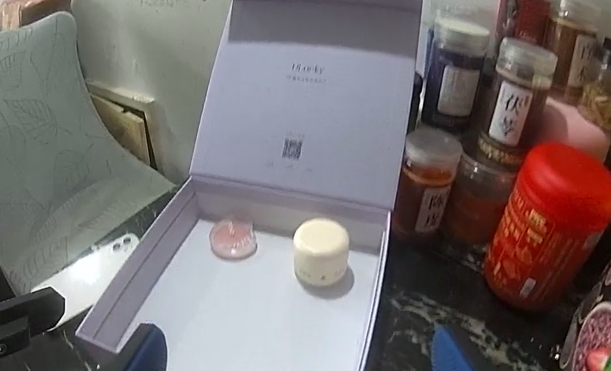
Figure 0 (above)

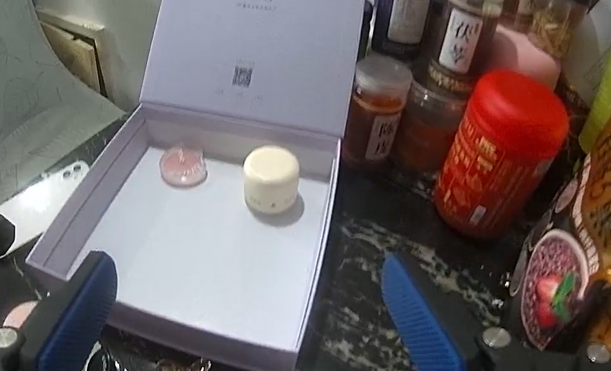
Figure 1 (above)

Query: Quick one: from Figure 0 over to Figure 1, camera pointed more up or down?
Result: down
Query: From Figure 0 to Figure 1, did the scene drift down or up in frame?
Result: up
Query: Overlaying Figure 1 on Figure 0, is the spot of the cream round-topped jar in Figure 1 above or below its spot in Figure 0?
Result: above
